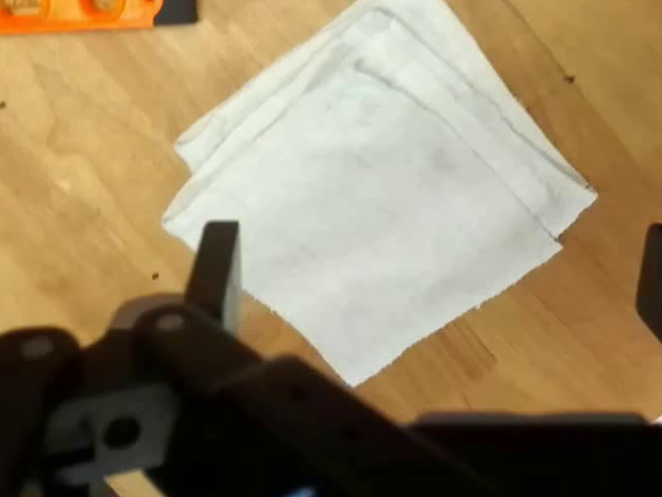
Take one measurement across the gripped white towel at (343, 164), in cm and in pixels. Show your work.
Real size ≈ 20.6 cm
Opposite edges: (268, 67), (460, 313)
Size in pixels = √((460 - 268)² + (313 - 67)²) = 312 px
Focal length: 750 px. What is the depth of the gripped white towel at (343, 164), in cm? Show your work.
Depth = focal length × real size / size in pixels = 750 × 20.6 / 312 = 49.5 cm
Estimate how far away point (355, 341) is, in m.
0.508
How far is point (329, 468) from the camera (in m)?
0.079
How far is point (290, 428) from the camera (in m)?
0.085
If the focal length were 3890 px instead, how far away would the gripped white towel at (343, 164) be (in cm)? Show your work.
Depth = focal length × real size / size in pixels = 3890 × 20.6 / 312 = 256.8 cm
